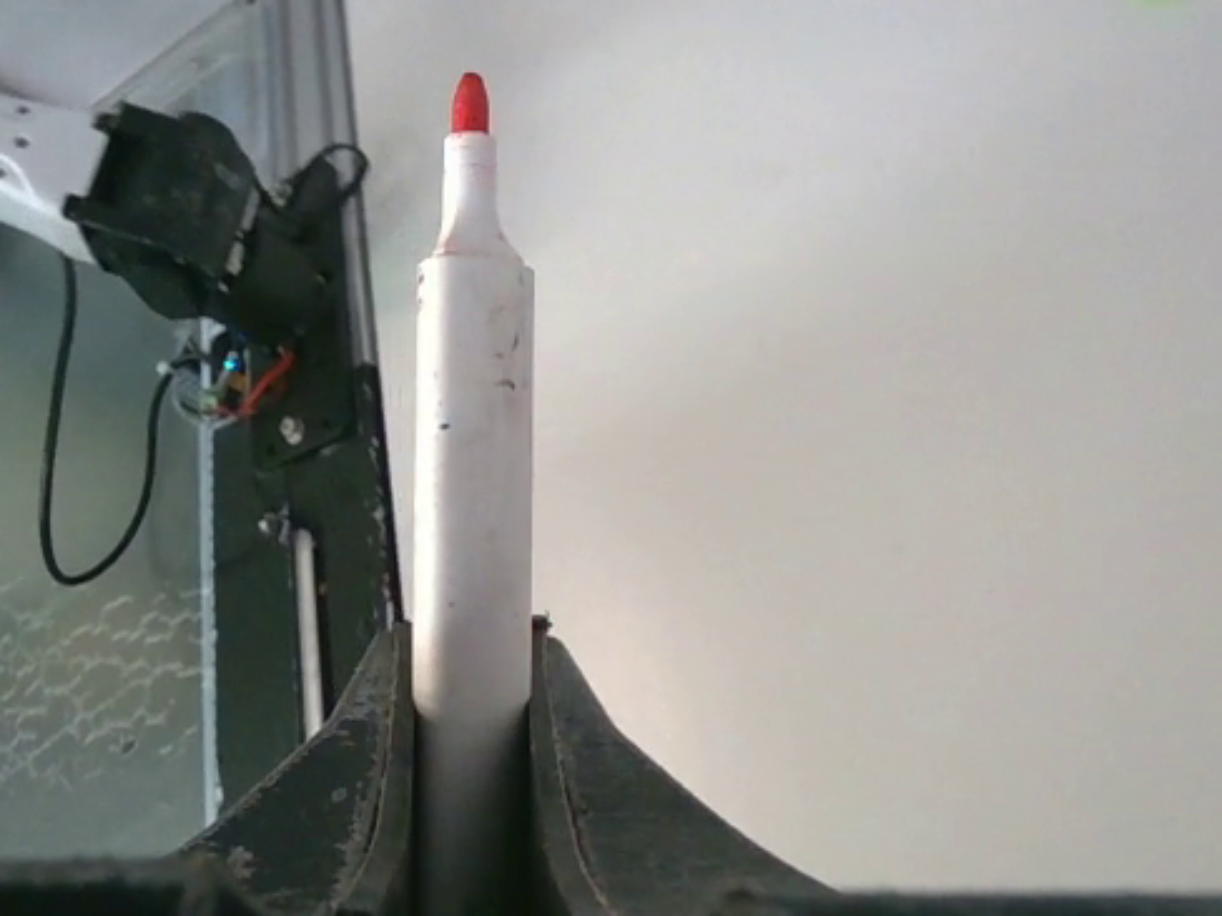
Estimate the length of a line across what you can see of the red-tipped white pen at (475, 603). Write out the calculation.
Actual span: about 1.2 cm
Endpoints: (412, 603), (530, 604)
Span in the image = sqrt((530 - 412)^2 + (604 - 603)^2) = 118 px
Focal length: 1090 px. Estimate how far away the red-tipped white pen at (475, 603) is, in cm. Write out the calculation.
Distance = focal length * actual span / span in the image = 1090 * 1.2 / 118 = 11.1 cm
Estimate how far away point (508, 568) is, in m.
0.11
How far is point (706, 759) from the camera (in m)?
0.42
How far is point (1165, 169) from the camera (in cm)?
39.8
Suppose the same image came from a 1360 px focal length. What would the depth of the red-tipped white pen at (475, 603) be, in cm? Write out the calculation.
Distance = focal length * actual span / span in the image = 1360 * 1.2 / 118 = 13.8 cm
